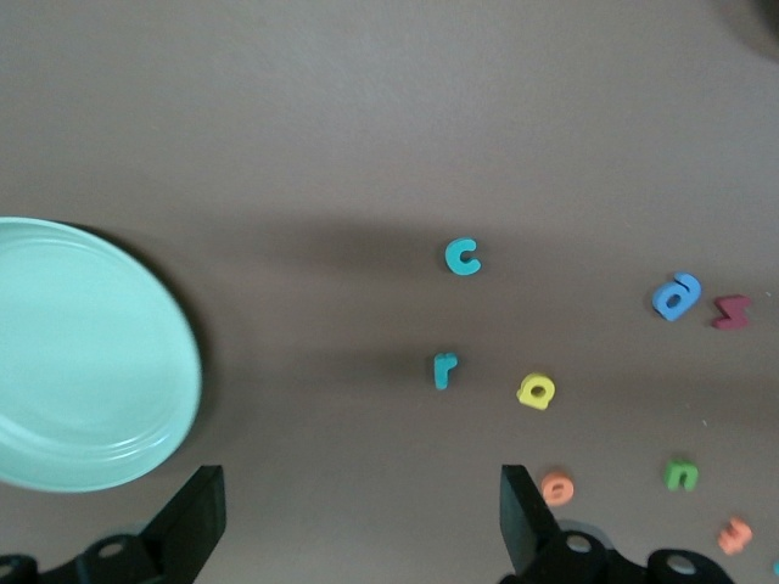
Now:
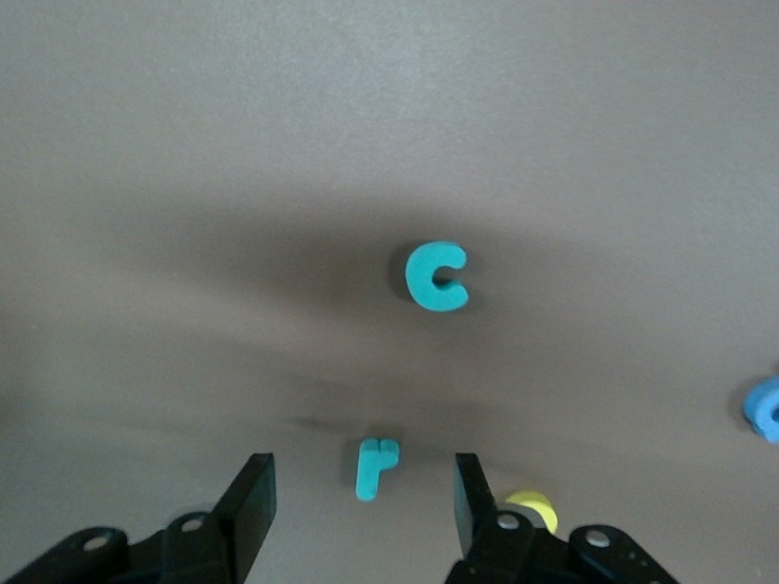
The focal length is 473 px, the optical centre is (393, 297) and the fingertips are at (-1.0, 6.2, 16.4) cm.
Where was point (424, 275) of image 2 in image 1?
[455, 256]
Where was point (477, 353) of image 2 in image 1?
[490, 297]
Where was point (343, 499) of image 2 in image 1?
[429, 390]
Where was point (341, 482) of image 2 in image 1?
[426, 381]
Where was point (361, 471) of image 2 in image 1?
[436, 372]
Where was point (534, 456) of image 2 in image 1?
[535, 353]
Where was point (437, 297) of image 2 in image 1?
[464, 267]
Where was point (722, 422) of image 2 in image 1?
[641, 316]
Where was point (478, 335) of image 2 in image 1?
[489, 286]
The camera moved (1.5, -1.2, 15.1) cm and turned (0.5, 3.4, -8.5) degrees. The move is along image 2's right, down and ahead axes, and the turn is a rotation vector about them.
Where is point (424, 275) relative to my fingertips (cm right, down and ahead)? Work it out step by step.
Same point in image 1: (455, 256)
Lens distortion: small
With the camera's turn undone = (455, 256) rotated by (-0.5, -3.4, 8.5) degrees = (432, 268)
Parallax in x = 432 - 424 = 8 px, too small to triangulate
Depth by eye: about 16.8 cm
Right of the camera = (x - centre x) * depth / focal length = (424 - 393) * 16.8 / 473 = 1.1 cm
Down from the camera = (y - centre y) * depth / focal length = (275 - 297) * 16.8 / 473 = -0.8 cm
Offset = (right, down, depth) - fingertips = (1.1, -0.8, 16.8) - (-1.0, 6.2, 16.4) = (2.1, -7.0, 0.4) cm
If I closed now, would that point be between the fingertips? no
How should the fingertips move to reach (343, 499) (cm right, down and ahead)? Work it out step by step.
Same point in image 1: (429, 390)
Lens distortion: small
With the camera's turn undone = (429, 390) rotated by (-0.5, -3.4, 8.5) degrees = (387, 396)
Parallax in y = 396 - 499 = -103 px
Pixels from centre = 396 - 297 = 99 px
Depth = (focal length * move down - pixels from centre * move ahead) / parallax = (473 * (-1.2) - 99 * 15.1) / (-103) = (-567.6 - 1494.9) / (-103) = -2062.5 / (-103) = 20.0 cm
Right of the camera = (x - centre x) * depth / focal length = (343 - 393) * 20.0 / 473 = -2.1 cm
Down from the camera = (y - centre y) * depth / focal length = (499 - 297) * 20.0 / 473 = 8.5 cm
Offset = (right, down, depth) - fingertips = (-2.1, 8.5, 20.0) - (-1.0, 6.2, 16.4) = (-1.1, 2.3, 3.6) cm
If I closed now, would that point be between the fingertips? no
